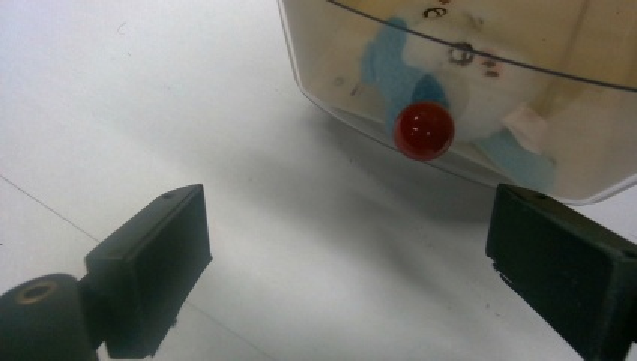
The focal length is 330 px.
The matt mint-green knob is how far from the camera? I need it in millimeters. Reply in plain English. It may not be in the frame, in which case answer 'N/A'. N/A
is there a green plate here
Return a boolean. False
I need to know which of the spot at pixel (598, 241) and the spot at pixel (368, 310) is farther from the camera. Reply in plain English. Of the spot at pixel (598, 241) and the spot at pixel (368, 310), the more distant from the viewpoint is the spot at pixel (368, 310).
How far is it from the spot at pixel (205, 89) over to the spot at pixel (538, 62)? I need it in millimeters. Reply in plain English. The Euclidean distance from the spot at pixel (205, 89) to the spot at pixel (538, 62) measures 167 millimetres.
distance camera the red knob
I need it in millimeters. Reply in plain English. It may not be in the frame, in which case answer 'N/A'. The image puts the red knob at a depth of 92 millimetres.
